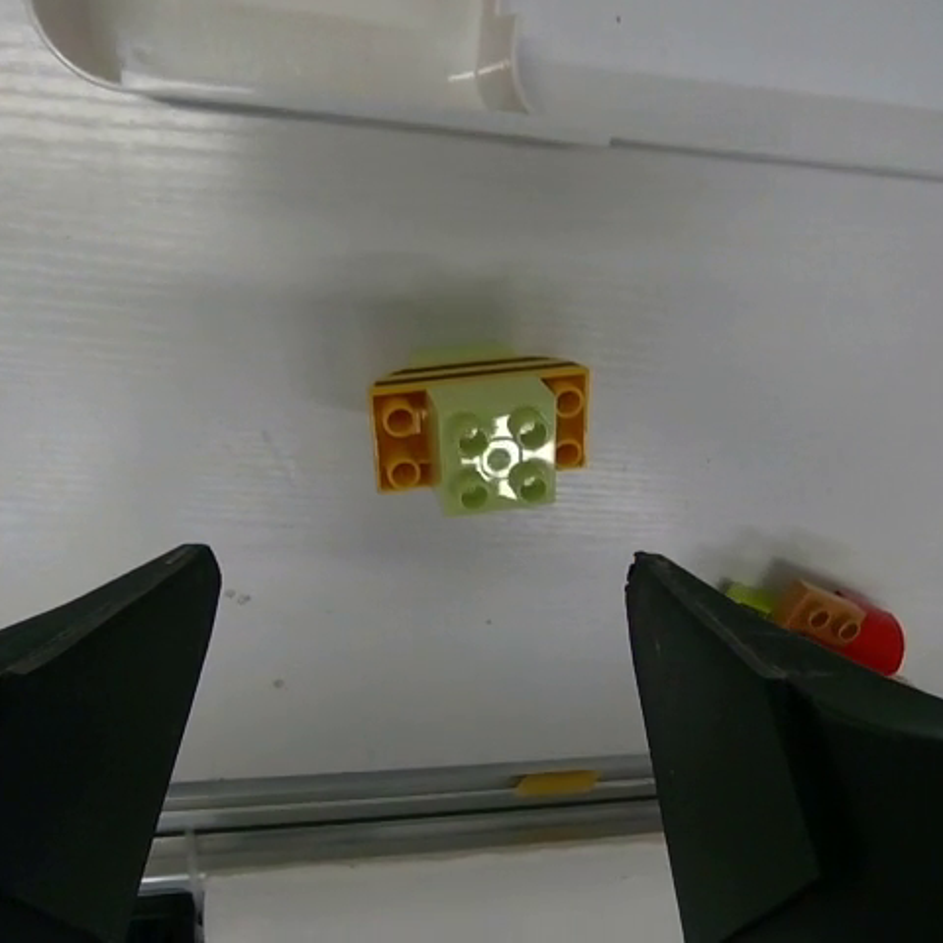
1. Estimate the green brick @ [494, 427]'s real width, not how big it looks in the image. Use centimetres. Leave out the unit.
3
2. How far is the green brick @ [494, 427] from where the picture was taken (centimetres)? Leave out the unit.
20
